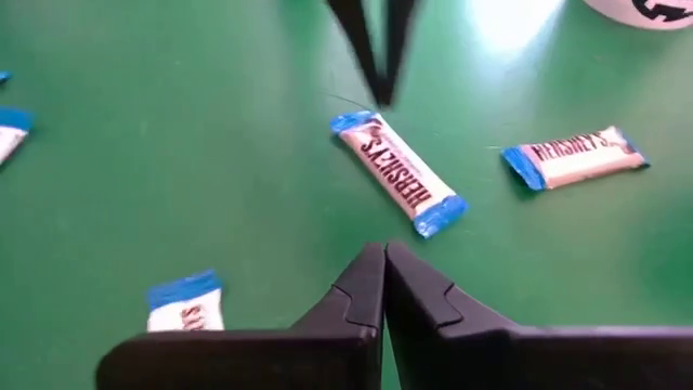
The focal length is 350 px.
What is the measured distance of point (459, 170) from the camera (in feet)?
0.707

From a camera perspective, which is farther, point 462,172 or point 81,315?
point 462,172

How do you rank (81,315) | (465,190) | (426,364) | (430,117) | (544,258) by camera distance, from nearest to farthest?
(426,364) → (81,315) → (544,258) → (465,190) → (430,117)

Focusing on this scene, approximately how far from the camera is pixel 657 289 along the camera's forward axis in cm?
18.2

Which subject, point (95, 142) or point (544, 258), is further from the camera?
point (95, 142)

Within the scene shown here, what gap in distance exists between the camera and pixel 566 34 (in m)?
0.296

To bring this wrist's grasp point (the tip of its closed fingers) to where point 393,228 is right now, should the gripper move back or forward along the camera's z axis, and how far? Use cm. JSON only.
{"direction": "forward", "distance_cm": 8.4}

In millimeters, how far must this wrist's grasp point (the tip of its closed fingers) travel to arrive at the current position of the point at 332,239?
81

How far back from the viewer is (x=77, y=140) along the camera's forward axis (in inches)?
8.37

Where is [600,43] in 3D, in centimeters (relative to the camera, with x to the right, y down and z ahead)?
(20.7, -12.7, 29.1)

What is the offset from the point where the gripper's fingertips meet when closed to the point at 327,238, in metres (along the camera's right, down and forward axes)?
(-0.024, 0.004, 0.078)

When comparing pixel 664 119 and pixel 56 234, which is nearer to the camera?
pixel 56 234

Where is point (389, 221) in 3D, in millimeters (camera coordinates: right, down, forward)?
(20, 14, 195)

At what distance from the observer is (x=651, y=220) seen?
0.204 meters

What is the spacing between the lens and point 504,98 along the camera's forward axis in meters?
0.251

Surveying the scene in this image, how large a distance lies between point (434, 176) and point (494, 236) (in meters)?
0.047

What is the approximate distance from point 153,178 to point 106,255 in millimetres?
48

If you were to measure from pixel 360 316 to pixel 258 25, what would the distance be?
282mm

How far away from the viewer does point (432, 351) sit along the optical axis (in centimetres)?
6.0

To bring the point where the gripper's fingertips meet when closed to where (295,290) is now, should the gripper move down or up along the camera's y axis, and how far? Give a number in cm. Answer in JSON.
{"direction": "down", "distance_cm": 2.8}

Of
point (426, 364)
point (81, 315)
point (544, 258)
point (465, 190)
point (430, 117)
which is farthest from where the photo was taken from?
point (430, 117)

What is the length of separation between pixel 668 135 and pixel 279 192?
10.44 inches

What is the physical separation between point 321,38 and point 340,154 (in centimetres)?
11.7

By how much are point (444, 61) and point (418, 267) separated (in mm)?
227

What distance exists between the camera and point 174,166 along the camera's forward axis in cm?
20.6

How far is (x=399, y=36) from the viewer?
15.4 cm

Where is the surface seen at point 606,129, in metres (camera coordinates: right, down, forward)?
(0.169, -0.044, 0.232)
